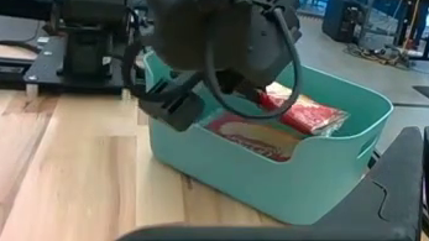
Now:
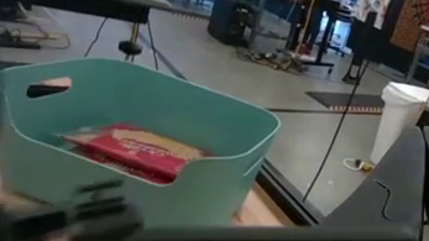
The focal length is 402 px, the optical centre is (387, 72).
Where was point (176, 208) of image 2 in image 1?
[292, 186]
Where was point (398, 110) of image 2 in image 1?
out of view
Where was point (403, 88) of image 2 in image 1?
out of view
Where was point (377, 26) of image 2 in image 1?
out of view
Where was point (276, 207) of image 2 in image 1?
hidden
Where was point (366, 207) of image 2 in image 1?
on the gripper
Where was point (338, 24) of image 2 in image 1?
out of view
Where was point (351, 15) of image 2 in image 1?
out of view
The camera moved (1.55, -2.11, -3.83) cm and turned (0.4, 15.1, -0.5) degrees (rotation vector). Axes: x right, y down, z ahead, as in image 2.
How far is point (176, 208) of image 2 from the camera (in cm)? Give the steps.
Same point in image 1: (292, 186)
Lens distortion: small
Corrected for the turn = (292, 186) rotated by (-0.4, -15.1, 0.5) degrees = (168, 200)
Parallax in x = 168 - 176 = -8 px, too small to triangulate
Estimated depth ≈ 40.8 cm
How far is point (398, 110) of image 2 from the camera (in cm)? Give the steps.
Same point in image 1: out of view, so can't triangulate
Estimated depth ≈ 264.7 cm
